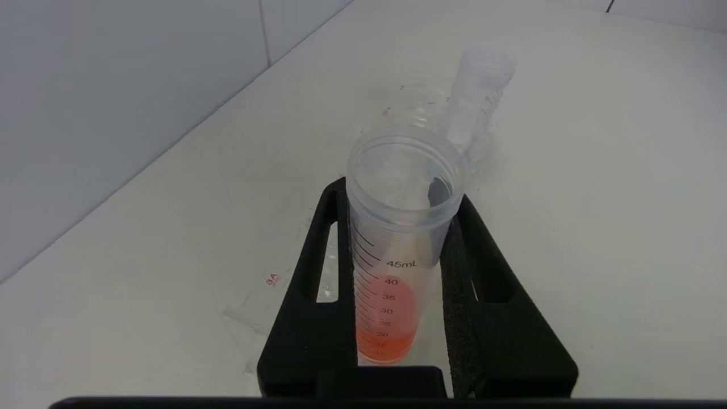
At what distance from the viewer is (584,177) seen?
1.101 feet

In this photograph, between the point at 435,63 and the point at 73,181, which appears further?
the point at 435,63

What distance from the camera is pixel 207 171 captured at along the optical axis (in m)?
0.320

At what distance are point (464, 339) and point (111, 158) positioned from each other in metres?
0.304

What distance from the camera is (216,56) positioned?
0.355 meters

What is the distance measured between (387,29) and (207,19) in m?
0.283

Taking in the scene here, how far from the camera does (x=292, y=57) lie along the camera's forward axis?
1.514ft

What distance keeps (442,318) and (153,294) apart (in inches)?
7.57

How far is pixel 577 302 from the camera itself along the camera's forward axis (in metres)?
0.250

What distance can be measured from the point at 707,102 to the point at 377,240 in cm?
53.9

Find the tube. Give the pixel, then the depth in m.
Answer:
(392, 307), 0.126 m

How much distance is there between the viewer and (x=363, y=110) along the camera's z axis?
1.292 feet

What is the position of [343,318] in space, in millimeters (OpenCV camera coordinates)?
(-3, 24, 75)

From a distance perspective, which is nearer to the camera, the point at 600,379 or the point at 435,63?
the point at 600,379

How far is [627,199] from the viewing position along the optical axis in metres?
0.319

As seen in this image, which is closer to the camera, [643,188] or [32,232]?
[32,232]

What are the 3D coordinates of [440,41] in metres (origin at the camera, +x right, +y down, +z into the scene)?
(0.113, -0.225, 0.513)

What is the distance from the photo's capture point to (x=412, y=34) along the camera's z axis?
52.5 centimetres
